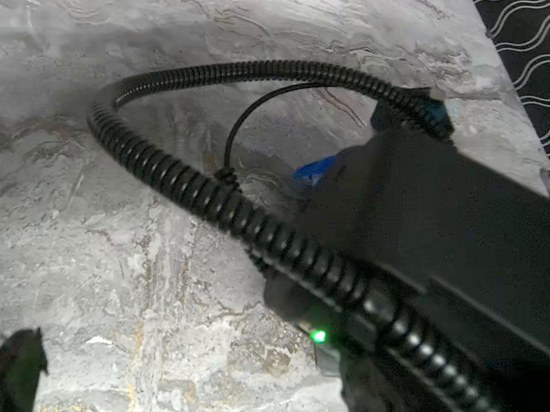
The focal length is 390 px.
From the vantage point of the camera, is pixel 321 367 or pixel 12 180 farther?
pixel 321 367

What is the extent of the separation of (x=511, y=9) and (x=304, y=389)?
0.592m

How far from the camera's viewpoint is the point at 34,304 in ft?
0.718

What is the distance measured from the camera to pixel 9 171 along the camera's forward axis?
0.720ft

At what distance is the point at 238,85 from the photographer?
0.338m

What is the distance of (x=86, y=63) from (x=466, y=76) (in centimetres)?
47.9

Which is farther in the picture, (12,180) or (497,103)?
(497,103)

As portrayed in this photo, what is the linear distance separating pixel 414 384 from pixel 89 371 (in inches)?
8.21

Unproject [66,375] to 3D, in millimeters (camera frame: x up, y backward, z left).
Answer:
(-93, -224, 123)

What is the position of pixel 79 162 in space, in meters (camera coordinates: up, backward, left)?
(0.027, -0.246, 0.135)

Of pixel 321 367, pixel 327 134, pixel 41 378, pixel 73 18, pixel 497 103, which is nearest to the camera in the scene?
pixel 41 378

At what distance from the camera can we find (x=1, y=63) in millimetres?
225

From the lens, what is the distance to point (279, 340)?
31.0 centimetres

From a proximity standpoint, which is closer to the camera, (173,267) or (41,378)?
(41,378)

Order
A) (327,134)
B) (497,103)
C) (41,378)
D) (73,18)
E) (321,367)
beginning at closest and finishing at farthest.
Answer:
(41,378)
(73,18)
(321,367)
(327,134)
(497,103)

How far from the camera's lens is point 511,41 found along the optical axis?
2.051 ft

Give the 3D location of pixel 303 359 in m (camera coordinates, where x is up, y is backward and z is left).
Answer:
(-0.102, -0.319, -0.016)

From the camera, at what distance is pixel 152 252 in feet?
0.872

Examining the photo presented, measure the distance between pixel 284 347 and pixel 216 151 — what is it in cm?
14.5

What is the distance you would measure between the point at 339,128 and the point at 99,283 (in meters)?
0.260

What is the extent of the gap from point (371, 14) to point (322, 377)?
37.1 centimetres

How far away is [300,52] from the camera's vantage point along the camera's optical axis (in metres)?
0.390

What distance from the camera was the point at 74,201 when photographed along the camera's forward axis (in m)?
0.241
